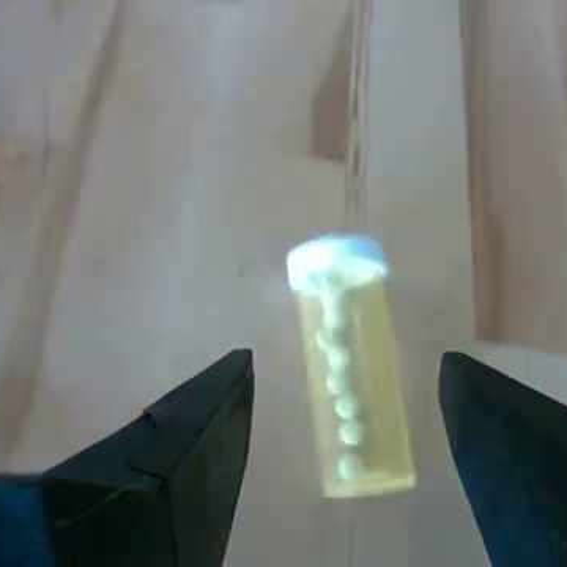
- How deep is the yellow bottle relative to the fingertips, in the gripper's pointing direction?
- 1.2 inches
